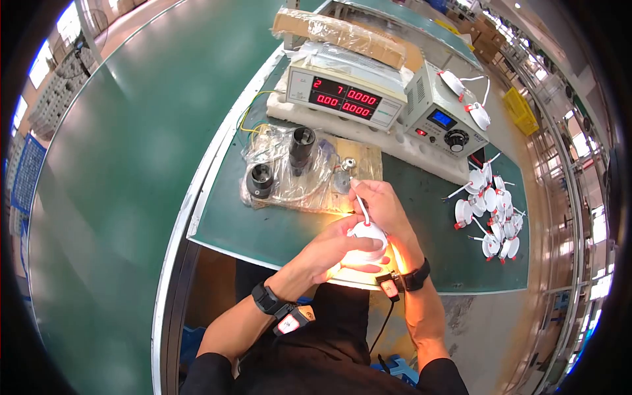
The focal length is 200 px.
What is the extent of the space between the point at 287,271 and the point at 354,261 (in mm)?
107

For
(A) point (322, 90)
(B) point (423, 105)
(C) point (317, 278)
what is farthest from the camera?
(B) point (423, 105)

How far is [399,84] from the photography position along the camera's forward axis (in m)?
0.322

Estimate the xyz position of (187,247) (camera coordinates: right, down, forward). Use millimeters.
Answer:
(-275, 114, 365)

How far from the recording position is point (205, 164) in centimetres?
38.7

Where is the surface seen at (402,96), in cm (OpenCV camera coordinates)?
(15.6, -17.4, 30.4)

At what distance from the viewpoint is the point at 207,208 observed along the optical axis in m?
0.350

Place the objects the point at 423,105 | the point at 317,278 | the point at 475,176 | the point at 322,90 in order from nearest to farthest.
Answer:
the point at 317,278
the point at 322,90
the point at 423,105
the point at 475,176

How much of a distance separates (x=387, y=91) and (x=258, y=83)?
34.3cm

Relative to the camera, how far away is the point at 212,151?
39.8 centimetres

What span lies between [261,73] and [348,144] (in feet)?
1.101

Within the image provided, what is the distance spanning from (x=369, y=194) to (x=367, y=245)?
8.5 cm

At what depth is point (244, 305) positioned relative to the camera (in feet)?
0.875

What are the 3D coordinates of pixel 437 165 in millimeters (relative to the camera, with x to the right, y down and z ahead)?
(303, -71, 429)

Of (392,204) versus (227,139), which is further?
(227,139)

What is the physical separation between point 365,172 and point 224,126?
33.9 centimetres

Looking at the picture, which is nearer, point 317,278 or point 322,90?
point 317,278

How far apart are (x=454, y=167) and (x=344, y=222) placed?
36.2 centimetres

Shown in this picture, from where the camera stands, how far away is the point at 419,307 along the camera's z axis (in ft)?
0.939

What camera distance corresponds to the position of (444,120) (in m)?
0.355

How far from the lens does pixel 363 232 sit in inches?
12.44

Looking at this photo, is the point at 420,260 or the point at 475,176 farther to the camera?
the point at 475,176

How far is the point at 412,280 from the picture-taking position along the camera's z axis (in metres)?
0.286
